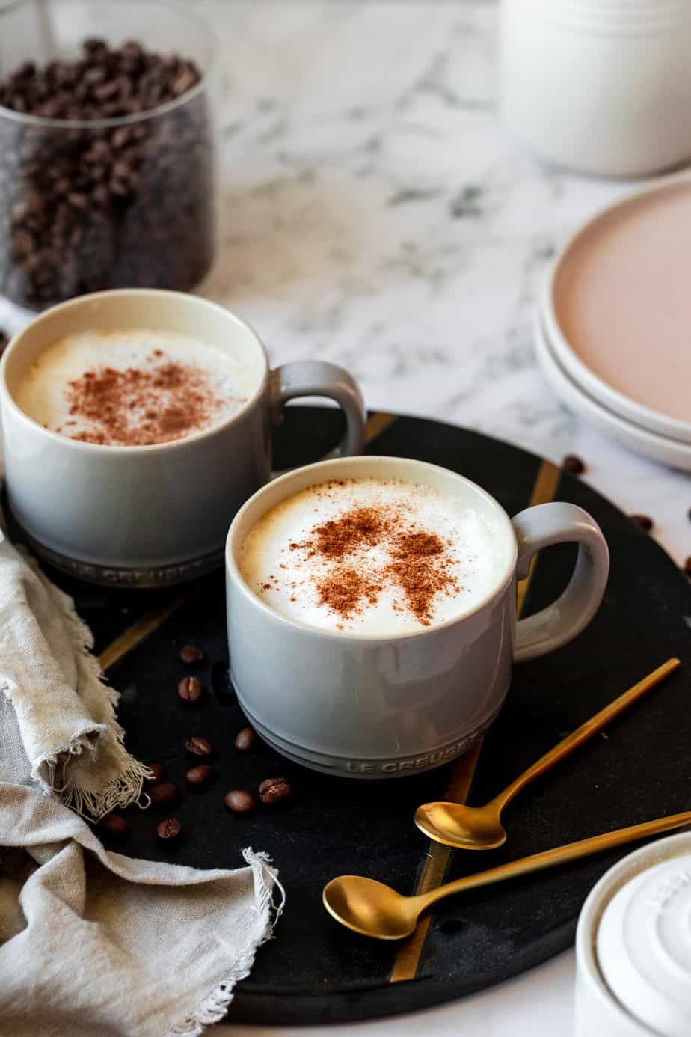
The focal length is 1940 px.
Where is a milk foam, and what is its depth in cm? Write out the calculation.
Location: (389, 613)
Edge pixels: (237, 557), (505, 551)
Size in pixels = sqrt((505 - 237)^2 + (557 - 551)^2) = 268 px
True size: about 8.8 cm
Distance from the camera = focal length * true size / size in pixels = 1940 * 8.8 / 268 = 63.7 cm
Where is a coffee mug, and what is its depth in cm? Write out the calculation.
Location: (406, 669)
Edge pixels: (244, 709), (605, 551)
Size in pixels = sqrt((605 - 244)^2 + (709 - 551)^2) = 394 px
True size: about 12.6 cm
Distance from the camera = focal length * true size / size in pixels = 1940 * 12.6 / 394 = 62.0 cm
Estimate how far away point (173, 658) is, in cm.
68.4
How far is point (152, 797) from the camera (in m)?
0.63
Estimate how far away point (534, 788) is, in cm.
63.5
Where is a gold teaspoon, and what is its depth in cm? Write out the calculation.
Location: (487, 816)
Edge pixels: (435, 841), (677, 663)
Size in pixels = sqrt((677 - 435)^2 + (841 - 663)^2) = 300 px
True size: about 9.6 cm
Distance from the camera = focal length * true size / size in pixels = 1940 * 9.6 / 300 = 62.1 cm
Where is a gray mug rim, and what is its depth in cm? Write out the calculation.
Location: (355, 634)
Edge pixels: (225, 558), (517, 554)
Size in pixels = sqrt((517 - 225)^2 + (558 - 554)^2) = 292 px
True size: about 9.2 cm
Distance from the camera = focal length * true size / size in pixels = 1940 * 9.2 / 292 = 61.1 cm
